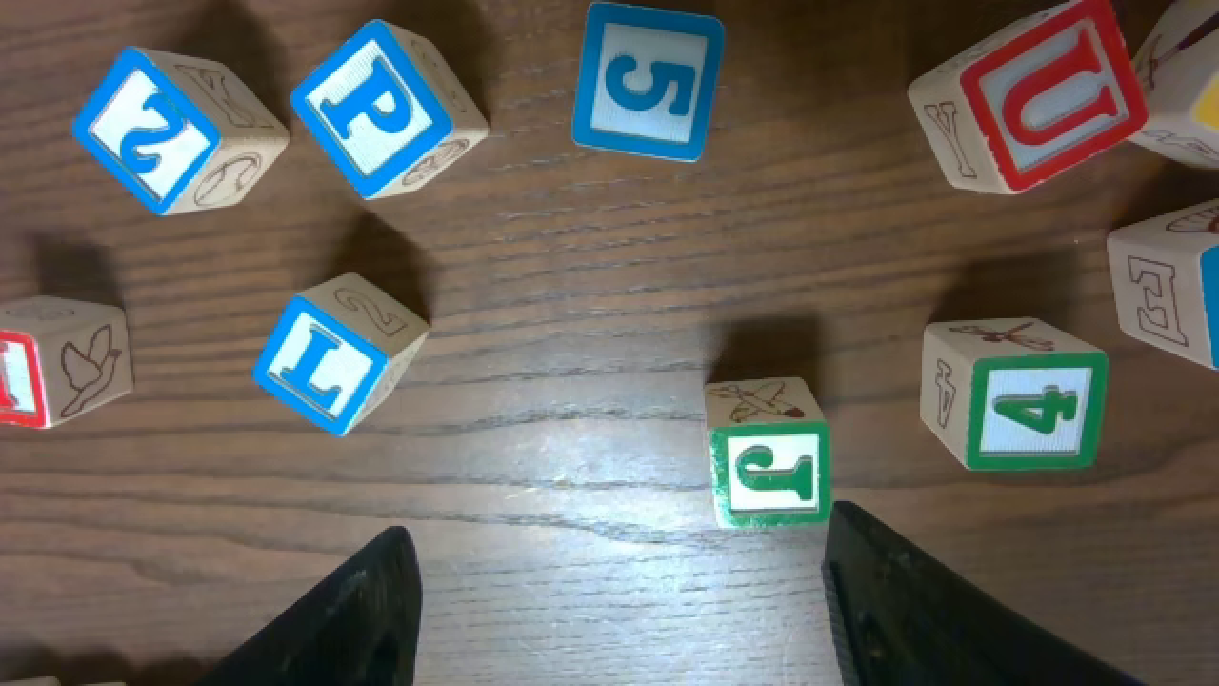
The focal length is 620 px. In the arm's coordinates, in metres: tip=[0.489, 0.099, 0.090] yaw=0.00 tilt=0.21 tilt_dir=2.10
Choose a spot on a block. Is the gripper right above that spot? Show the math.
Block: pixel (654, 48)
Spot straight below the gripper: (638, 377)
Offset right in the picture: about 0.003 m
Offset up in the picture: about 0.086 m
Picture right, in the arm's axes = (cos(yaw), sin(yaw)) = (cos(0.00), sin(0.00)) = (1.000, 0.000)
Picture up, in the arm's axes = (-sin(yaw), cos(yaw)) = (0.000, 1.000)
Move = offset right * picture right + offset up * picture up = 0.003 * (1.000, 0.000) + 0.086 * (0.000, 1.000) = (0.003, 0.086) m
Target = tip + move = (0.489, 0.099) + (0.003, 0.086) = (0.492, 0.185) m
Length of the move = sqrt(0.003^2 + 0.086^2) = 0.086 m
Lined up (within 0.02 m)? 0.086 >= 0.02, so no
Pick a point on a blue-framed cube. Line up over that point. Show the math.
Blue-framed cube: pixel (176, 126)
Spot straight below the gripper: (638, 377)
Offset right in the picture: about -0.112 m
Offset up in the picture: about 0.070 m
Picture right, in the arm's axes = (cos(yaw), sin(yaw)) = (cos(0.00), sin(0.00)) = (1.000, 0.000)
Picture up, in the arm's axes = (-sin(yaw), cos(yaw)) = (0.000, 1.000)
Move = offset right * picture right + offset up * picture up = -0.112 * (1.000, 0.000) + 0.070 * (0.000, 1.000) = (-0.112, 0.070) m
Target = tip + move = (0.489, 0.099) + (-0.112, 0.070) = (0.377, 0.169) m
Length of the move = sqrt((-0.112)^2 + 0.070^2) = 0.132 m
Already lined up (within 0.02 m)? 0.132 >= 0.02, so no
